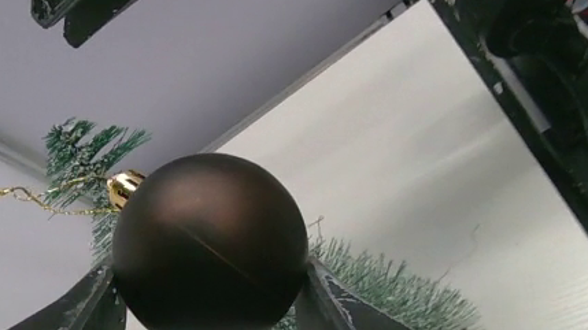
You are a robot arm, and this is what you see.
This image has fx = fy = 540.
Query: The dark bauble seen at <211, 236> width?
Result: 4.7 centimetres.
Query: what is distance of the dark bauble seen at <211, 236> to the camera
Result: 12.1 centimetres.
